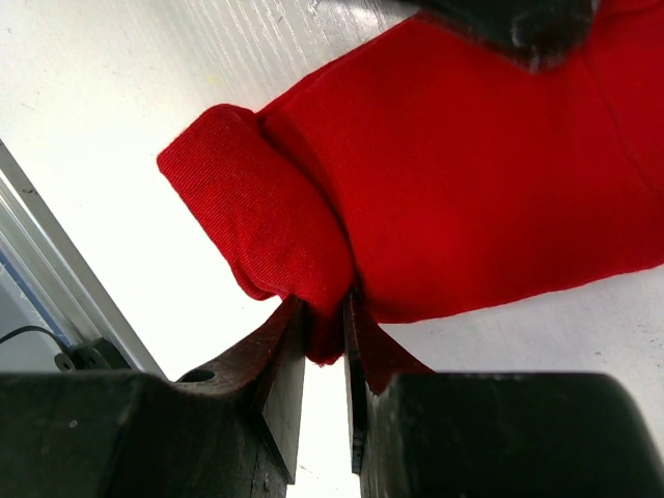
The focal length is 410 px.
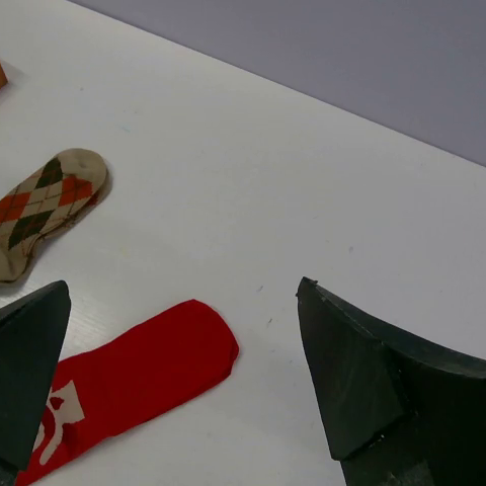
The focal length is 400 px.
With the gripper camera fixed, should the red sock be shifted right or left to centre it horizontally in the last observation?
Right

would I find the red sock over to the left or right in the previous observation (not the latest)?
Right

